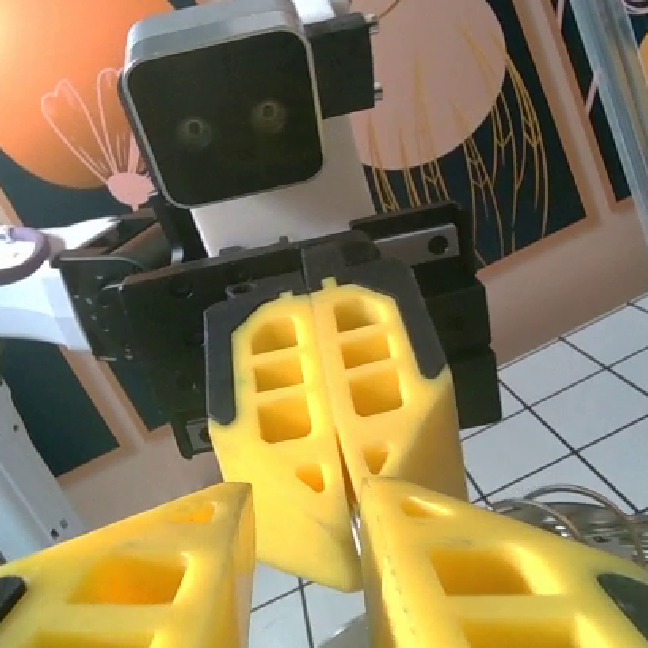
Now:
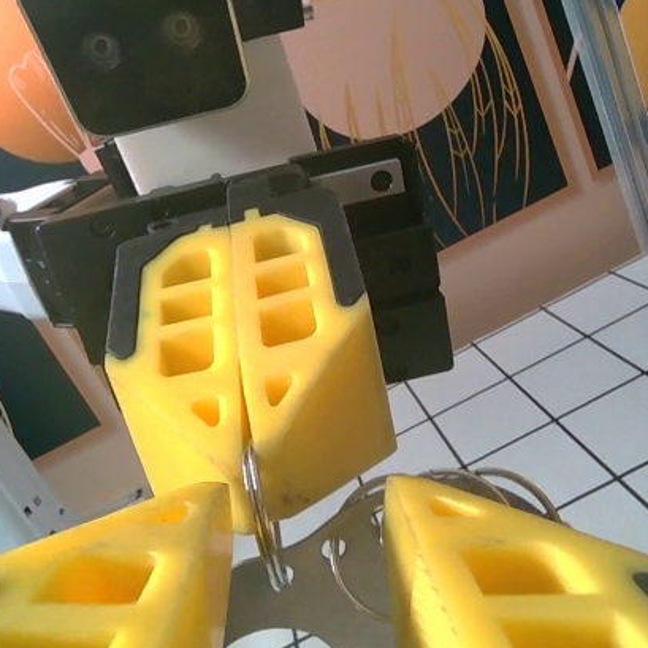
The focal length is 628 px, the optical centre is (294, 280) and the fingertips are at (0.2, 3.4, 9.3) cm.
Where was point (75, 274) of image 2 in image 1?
[149, 330]
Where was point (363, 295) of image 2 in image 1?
[445, 368]
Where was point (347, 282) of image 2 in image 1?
[429, 355]
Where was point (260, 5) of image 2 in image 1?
[337, 89]
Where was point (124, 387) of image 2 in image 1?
[229, 450]
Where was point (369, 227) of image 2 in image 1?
[427, 288]
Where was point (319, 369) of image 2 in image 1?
[412, 440]
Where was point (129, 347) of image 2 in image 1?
[229, 413]
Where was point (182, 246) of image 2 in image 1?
[266, 313]
